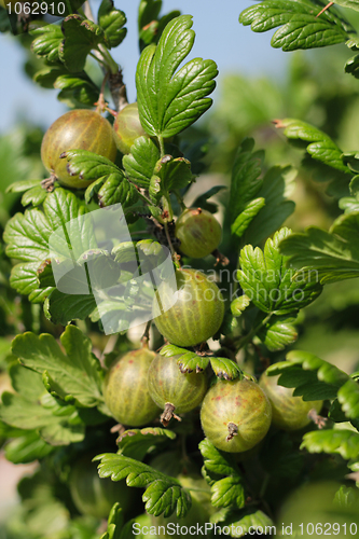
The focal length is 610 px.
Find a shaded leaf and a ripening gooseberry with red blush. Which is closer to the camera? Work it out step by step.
Shaded leaf: pixel (37, 238), depth ~ 16.6 cm
Ripening gooseberry with red blush: pixel (235, 415), depth ~ 14.6 cm
Depths: 14.6 < 16.6
Closer to the camera: ripening gooseberry with red blush
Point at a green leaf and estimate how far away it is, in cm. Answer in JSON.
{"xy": [170, 86], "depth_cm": 14.7}
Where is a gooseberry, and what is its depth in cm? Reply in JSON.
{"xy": [76, 139], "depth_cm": 16.3}
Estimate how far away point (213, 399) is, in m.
0.151
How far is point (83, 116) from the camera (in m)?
0.167
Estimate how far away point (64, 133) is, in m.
0.164
